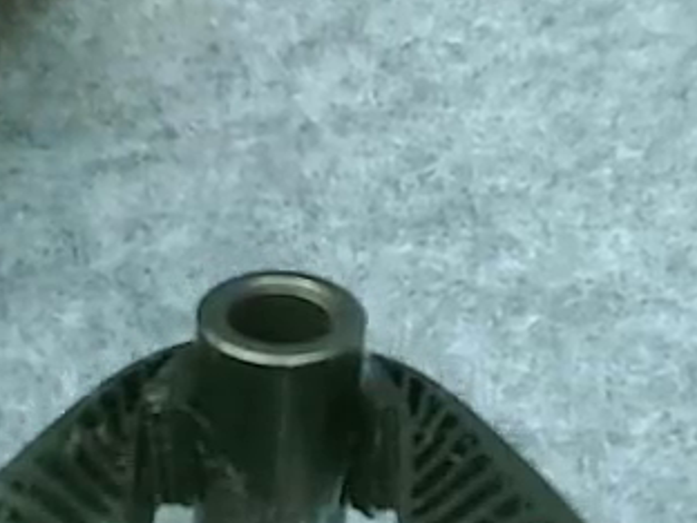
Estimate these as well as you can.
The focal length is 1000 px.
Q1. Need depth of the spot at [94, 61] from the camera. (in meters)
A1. 0.178 meters

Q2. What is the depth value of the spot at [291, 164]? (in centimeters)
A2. 17.3 centimeters

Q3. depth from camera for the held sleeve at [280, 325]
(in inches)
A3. 4.8 inches

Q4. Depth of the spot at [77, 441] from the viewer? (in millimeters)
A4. 107 millimeters

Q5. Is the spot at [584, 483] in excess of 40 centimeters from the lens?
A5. no

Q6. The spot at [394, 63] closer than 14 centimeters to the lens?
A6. no

